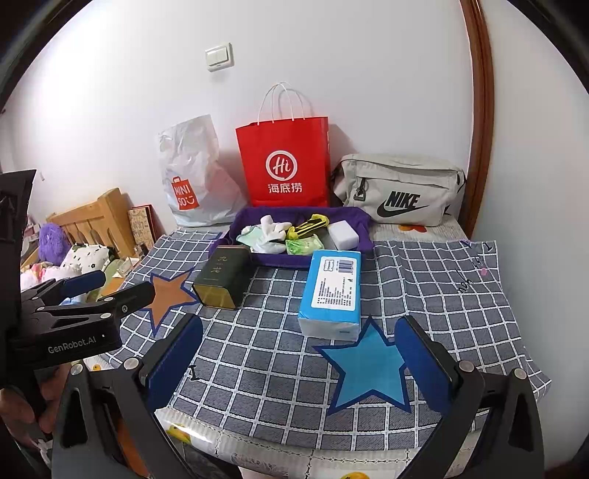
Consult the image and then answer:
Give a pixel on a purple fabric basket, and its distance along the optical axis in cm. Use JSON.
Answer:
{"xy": [353, 214], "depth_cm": 57.3}

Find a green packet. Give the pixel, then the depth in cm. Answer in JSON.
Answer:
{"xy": [304, 245], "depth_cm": 48.0}

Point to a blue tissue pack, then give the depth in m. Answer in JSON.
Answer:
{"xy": [331, 291], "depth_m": 0.340}

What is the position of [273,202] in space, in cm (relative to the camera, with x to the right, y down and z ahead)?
(-7.2, -13.9, 63.7)

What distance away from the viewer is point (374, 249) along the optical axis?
49.9 centimetres

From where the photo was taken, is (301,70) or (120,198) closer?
(301,70)

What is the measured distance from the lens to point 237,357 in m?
0.32

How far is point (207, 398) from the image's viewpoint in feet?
0.85

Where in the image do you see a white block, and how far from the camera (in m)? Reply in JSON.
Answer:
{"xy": [344, 234], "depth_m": 0.500}

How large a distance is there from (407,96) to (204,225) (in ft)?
2.37

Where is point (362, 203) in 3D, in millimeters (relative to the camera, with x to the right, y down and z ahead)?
(166, -124, 572)

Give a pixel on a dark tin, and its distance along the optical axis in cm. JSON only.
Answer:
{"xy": [223, 276], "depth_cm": 38.1}

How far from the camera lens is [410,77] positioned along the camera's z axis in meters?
0.45

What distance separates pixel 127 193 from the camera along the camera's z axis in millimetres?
831

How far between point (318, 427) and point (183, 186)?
2.028 ft

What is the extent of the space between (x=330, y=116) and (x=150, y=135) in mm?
676

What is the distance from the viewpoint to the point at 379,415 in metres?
0.22

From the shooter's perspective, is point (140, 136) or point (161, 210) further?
point (161, 210)

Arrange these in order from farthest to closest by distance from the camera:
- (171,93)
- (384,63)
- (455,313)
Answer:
1. (171,93)
2. (384,63)
3. (455,313)

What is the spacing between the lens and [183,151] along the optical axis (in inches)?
19.46

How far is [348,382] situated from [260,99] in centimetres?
72.0

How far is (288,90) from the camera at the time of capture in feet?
1.76
